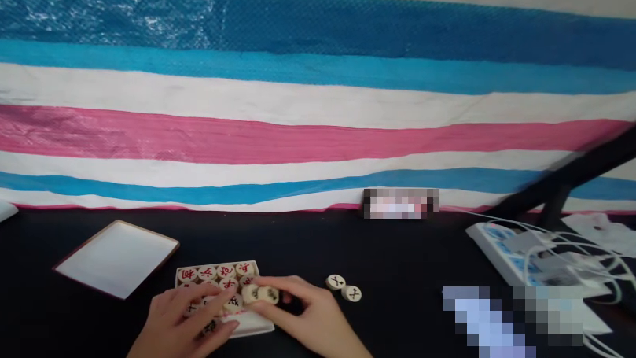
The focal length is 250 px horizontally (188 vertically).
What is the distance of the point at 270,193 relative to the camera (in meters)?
0.405

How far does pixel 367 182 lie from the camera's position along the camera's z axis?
20.21 inches

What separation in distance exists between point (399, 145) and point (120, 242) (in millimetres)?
451

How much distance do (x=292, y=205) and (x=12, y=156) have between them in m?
0.435

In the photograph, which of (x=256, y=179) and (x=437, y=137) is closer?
(x=256, y=179)

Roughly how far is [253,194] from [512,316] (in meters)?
0.433

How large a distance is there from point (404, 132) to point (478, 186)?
0.341 m

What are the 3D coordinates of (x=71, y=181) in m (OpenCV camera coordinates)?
(-0.339, 0.002, 0.267)

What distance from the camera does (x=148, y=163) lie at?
0.268m

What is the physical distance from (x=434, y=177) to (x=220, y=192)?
408 mm

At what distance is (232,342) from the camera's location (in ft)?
1.094

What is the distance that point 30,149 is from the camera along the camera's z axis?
0.670ft

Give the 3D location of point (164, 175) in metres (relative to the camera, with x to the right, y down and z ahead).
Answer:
(-0.196, -0.007, 0.283)

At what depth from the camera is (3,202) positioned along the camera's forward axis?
0.915 feet

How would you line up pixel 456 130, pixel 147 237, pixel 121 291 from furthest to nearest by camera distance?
1. pixel 456 130
2. pixel 147 237
3. pixel 121 291

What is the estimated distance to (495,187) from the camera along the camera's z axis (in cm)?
62.6

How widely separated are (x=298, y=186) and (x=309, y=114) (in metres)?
0.180

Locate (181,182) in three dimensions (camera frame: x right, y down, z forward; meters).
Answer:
(-0.179, 0.005, 0.299)

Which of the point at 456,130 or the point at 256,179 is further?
the point at 456,130

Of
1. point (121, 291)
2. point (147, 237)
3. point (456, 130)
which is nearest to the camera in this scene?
point (121, 291)

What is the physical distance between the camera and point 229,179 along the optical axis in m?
0.321

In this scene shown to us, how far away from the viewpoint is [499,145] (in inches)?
19.65
